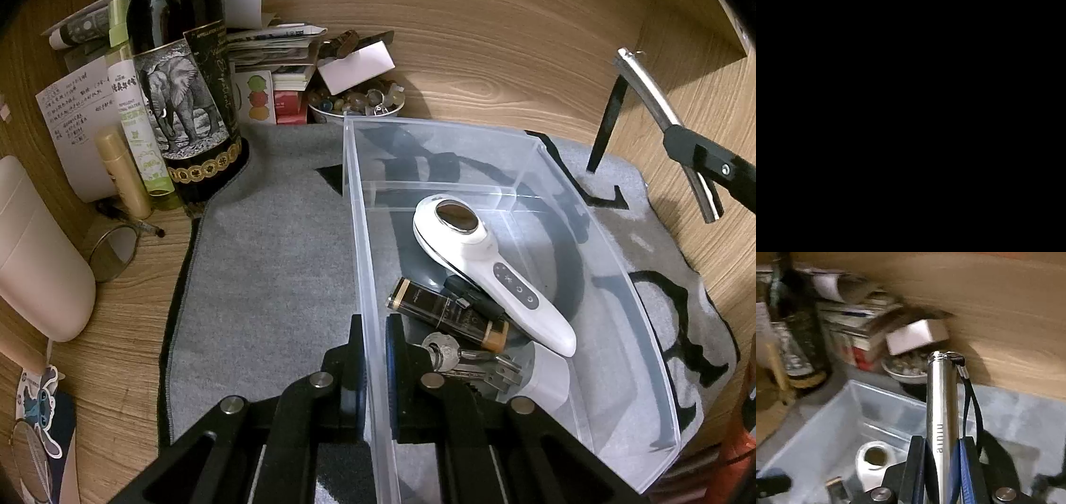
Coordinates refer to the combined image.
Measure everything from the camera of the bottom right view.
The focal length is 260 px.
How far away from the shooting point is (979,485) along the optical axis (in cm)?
8.1

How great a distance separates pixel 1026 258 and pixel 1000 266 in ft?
0.128

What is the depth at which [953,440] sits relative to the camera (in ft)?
0.362

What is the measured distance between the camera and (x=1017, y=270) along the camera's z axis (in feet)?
1.022

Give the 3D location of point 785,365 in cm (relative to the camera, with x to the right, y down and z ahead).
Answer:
(-18.9, -1.8, 35.2)

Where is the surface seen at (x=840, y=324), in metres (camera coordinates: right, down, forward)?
(-0.103, -0.077, 0.360)

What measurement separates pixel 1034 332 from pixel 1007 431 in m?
0.153

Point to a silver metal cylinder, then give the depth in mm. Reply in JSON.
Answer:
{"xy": [944, 440], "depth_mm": 110}

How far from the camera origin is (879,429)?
1.073ft

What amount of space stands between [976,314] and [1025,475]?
0.805 ft

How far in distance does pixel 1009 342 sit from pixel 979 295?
87 mm

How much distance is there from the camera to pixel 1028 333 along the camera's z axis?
1.154ft

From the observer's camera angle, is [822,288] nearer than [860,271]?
Yes

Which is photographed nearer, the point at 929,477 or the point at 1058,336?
the point at 929,477

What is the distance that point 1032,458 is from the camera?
275 mm

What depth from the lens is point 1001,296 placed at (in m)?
0.344

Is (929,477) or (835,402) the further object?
(835,402)

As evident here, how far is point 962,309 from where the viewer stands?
1.272 feet
